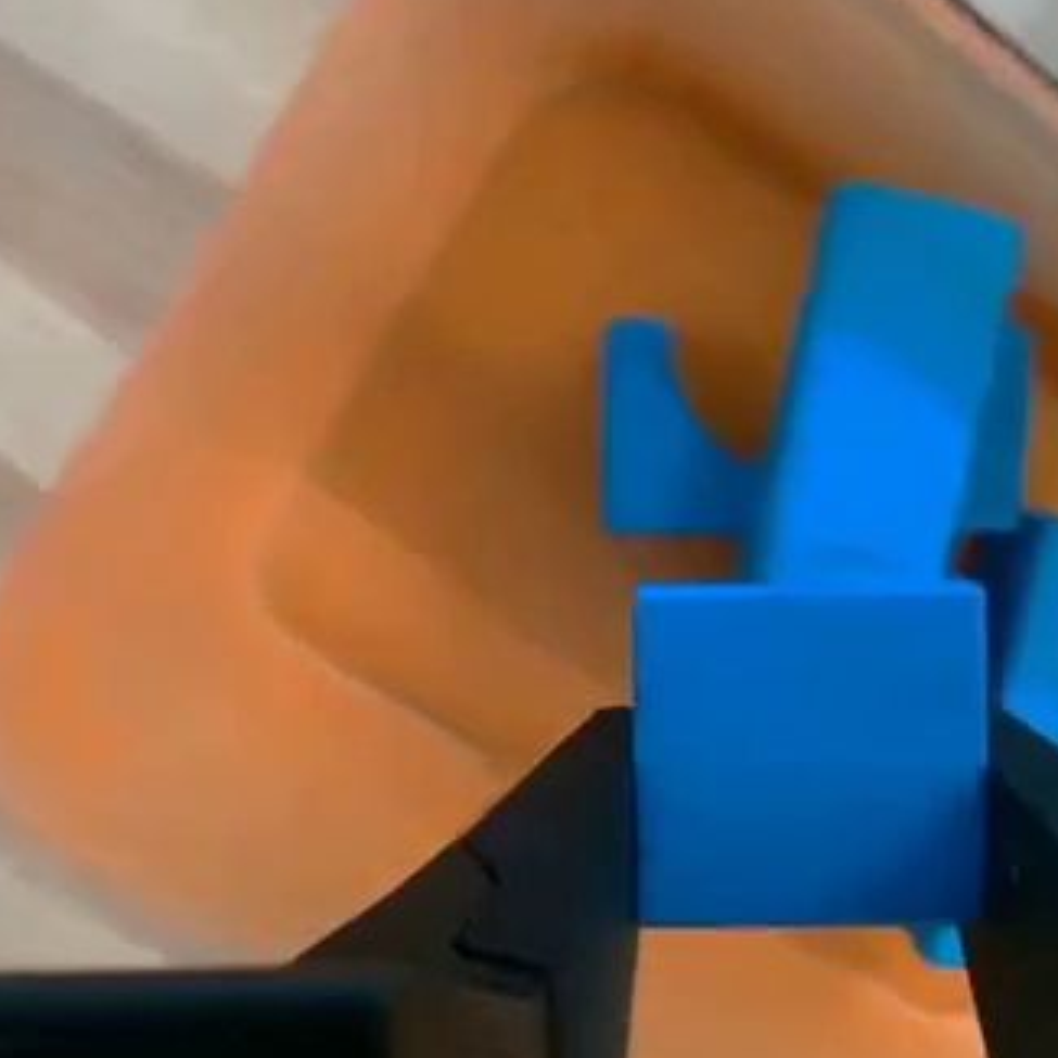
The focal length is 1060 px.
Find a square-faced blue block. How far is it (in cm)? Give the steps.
Position in the image: (812, 691)
Endpoints: (635, 758), (983, 750)
Apparent span = sqrt((983 - 635)^2 + (758 - 750)^2) = 348 px
Physical span: about 3.0 cm
Depth = focal length * physical span / apparent span = 1060 * 3.0 / 348 = 9.1 cm
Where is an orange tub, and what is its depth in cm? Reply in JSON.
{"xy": [307, 626], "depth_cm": 18.1}
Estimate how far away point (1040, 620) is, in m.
0.16
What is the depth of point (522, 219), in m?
0.17
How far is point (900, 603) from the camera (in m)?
0.09
